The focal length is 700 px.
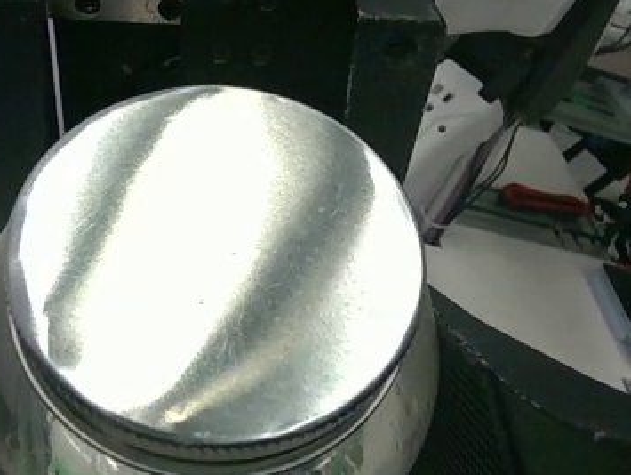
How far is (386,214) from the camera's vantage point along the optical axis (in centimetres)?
9.2

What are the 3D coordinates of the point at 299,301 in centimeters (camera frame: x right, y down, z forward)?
(-0.2, 0.8, 8.4)

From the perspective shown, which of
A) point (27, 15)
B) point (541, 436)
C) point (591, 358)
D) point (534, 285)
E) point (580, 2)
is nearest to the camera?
point (541, 436)

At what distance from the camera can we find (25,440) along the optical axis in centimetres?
8.5

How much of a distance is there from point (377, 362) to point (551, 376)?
2.7 centimetres

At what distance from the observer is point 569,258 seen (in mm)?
968

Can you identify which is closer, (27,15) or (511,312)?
(27,15)

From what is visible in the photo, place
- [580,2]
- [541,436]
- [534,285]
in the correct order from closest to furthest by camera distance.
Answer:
[541,436] < [580,2] < [534,285]

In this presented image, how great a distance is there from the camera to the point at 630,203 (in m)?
1.013

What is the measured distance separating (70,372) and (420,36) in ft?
0.366

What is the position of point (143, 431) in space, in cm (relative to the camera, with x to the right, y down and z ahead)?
(-1.8, 2.0, 7.2)

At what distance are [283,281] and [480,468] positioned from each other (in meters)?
0.035

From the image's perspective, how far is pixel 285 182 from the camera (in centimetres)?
9.2

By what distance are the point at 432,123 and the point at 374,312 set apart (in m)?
0.430

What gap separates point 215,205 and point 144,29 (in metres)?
0.096

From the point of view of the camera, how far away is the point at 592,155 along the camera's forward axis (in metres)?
1.708

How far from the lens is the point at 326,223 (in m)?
0.090

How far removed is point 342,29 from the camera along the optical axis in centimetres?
16.0

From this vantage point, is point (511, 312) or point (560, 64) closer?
point (560, 64)

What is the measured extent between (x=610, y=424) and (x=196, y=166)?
0.056 meters

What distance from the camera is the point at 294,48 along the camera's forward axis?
0.529 feet

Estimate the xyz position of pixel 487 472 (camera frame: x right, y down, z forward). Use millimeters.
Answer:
(21, 29, 89)

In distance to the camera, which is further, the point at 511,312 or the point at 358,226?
the point at 511,312
